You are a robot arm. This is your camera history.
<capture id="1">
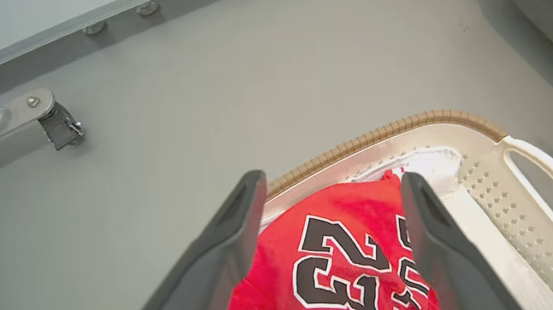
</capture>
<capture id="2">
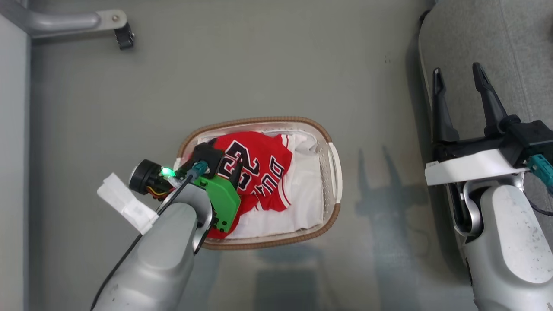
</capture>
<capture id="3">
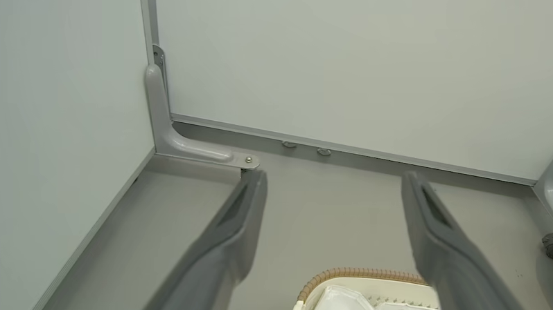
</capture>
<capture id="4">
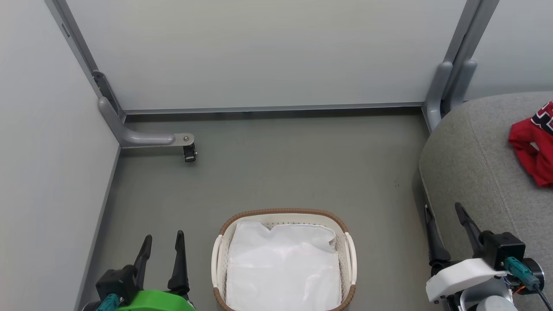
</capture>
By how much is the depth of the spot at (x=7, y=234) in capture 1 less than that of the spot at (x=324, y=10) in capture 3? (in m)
0.158 meters.
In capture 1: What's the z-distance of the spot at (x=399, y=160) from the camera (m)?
Approximately 0.324 meters.
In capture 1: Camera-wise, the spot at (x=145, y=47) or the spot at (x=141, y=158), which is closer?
The spot at (x=141, y=158).
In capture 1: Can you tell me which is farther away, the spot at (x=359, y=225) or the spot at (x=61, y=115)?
The spot at (x=61, y=115).
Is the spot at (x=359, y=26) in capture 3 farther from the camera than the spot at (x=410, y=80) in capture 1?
Yes.
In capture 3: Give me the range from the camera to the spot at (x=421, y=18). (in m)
Approximately 0.620 meters.
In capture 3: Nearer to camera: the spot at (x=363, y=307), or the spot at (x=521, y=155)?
The spot at (x=363, y=307).
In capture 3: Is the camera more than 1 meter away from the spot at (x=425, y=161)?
No.
